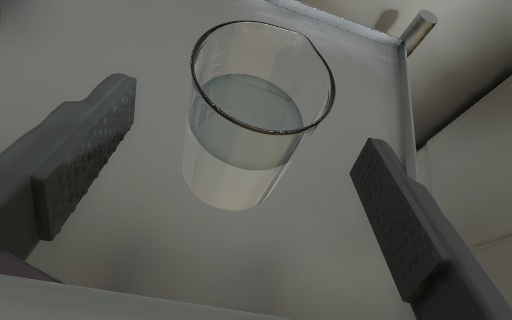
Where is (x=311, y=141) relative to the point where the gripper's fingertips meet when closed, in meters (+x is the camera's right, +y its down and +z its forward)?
(0.047, -0.002, 0.115)

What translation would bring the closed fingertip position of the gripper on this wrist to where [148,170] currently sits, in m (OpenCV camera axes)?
(-0.070, 0.020, 0.067)

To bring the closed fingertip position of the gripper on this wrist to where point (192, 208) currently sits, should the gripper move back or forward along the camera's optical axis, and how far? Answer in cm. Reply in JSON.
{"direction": "forward", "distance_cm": 6.2}

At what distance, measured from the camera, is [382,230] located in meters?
0.121

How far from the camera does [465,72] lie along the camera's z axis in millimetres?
455

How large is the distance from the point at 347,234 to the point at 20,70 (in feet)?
0.849

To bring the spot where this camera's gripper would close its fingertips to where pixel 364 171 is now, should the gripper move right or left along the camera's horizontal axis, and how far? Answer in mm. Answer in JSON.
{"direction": "right", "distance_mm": 50}

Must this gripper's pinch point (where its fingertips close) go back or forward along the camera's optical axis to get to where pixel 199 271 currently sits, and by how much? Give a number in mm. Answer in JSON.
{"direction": "forward", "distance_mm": 44}

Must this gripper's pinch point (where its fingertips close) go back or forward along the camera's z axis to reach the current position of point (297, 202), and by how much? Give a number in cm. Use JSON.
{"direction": "forward", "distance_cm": 8.4}

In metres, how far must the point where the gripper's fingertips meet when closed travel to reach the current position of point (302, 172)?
0.107

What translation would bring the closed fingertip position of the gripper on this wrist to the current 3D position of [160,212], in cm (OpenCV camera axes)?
(-5.9, 4.6, 5.5)

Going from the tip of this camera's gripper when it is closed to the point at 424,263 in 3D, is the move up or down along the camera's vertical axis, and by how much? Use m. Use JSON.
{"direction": "down", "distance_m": 0.044}

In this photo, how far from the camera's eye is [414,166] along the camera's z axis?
260mm

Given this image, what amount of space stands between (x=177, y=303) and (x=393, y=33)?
46.9 centimetres

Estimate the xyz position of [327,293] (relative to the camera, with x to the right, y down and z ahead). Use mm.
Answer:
(45, 84, 202)

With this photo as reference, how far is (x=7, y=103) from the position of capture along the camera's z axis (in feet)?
0.695

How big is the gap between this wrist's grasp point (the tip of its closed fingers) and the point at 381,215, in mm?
65

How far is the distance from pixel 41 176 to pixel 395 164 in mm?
120

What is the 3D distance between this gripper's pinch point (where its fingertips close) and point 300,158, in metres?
0.110

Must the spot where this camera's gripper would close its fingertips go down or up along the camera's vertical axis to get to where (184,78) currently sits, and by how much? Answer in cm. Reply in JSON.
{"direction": "up", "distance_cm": 5.3}
